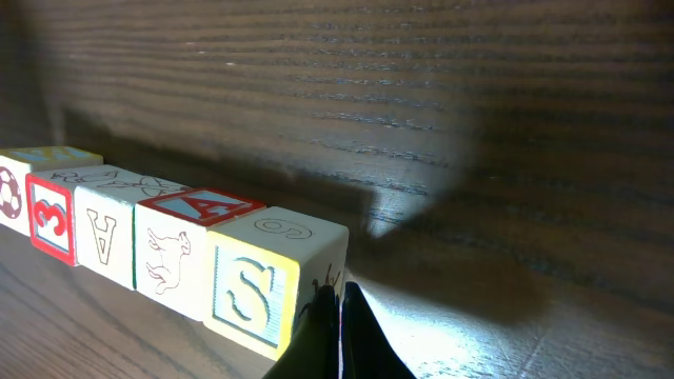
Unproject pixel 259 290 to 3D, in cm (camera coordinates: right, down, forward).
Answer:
(-1.8, 2.5, 8.2)

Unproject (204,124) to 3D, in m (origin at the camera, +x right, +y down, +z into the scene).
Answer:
(-0.047, -0.023, 0.123)

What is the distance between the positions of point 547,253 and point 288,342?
67 mm

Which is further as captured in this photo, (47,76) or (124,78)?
(47,76)

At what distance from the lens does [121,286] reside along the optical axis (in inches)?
6.41

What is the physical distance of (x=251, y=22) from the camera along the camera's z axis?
0.355ft

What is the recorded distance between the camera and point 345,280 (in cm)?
11.0

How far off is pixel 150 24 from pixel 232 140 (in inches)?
2.20

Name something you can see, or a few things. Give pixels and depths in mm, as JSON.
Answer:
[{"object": "animal block", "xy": [170, 258], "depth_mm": 94}]

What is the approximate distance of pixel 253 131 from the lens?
0.115m

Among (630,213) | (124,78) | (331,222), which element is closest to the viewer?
(630,213)

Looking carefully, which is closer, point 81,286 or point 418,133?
point 418,133

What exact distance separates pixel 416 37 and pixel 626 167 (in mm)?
57

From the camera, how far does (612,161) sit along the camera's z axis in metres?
0.075

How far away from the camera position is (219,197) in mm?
115

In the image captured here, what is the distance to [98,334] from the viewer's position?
0.587 ft

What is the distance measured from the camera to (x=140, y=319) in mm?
160
